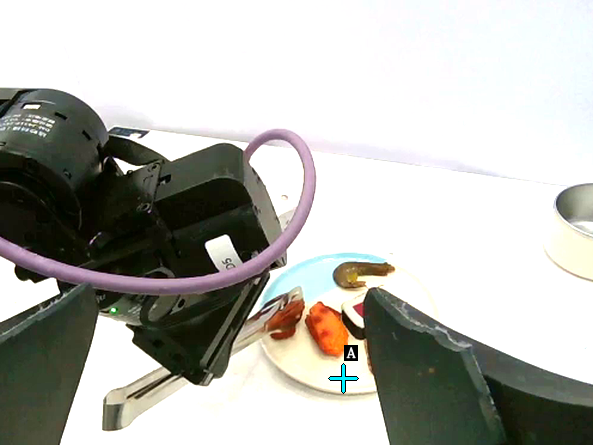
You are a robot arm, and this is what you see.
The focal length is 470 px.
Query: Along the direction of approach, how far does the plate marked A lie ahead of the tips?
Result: Looks like 0.119 metres.
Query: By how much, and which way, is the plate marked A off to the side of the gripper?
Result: I'd say 0.105 metres to the right.
